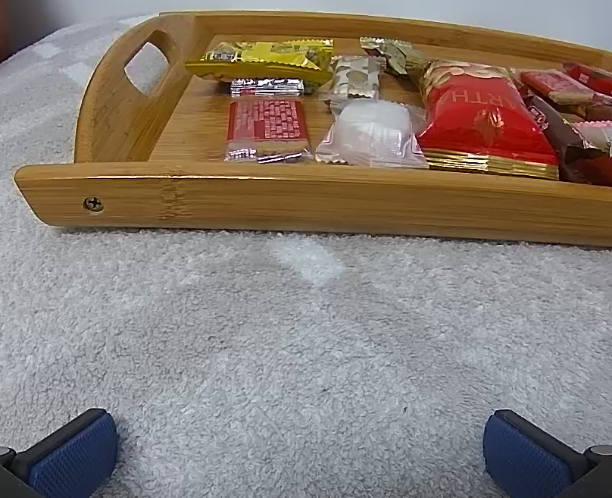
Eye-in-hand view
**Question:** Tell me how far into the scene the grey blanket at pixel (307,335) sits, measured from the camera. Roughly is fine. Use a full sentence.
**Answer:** Looking through the camera, the grey blanket at pixel (307,335) is about 18 cm away.

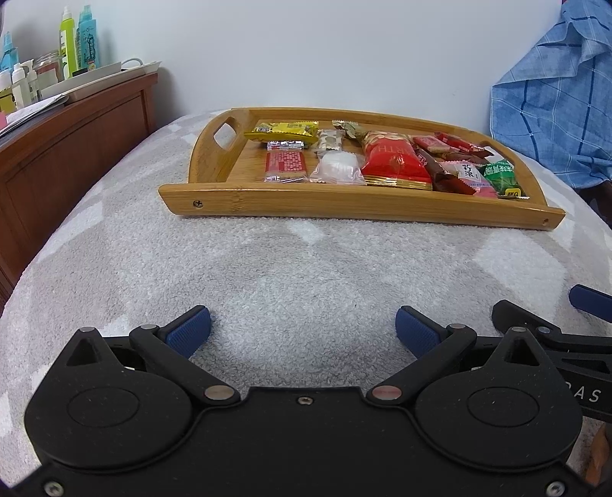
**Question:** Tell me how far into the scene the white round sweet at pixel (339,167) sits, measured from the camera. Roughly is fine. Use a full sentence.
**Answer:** Looking through the camera, the white round sweet at pixel (339,167) is about 23 cm away.

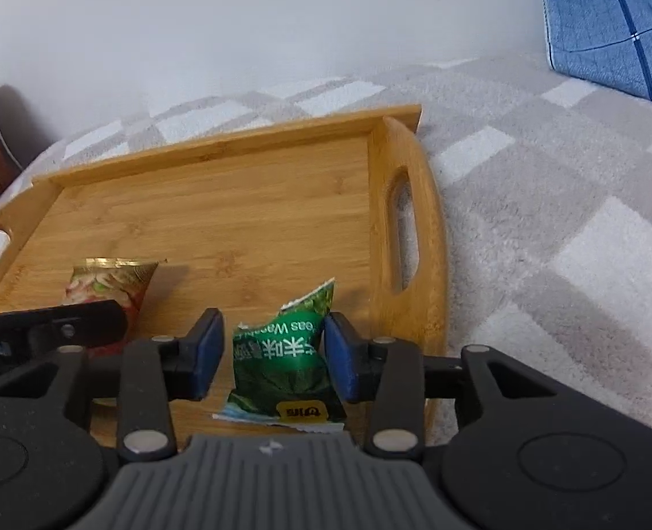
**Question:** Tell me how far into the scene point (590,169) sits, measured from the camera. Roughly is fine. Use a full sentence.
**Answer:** Looking through the camera, point (590,169) is about 26 cm away.

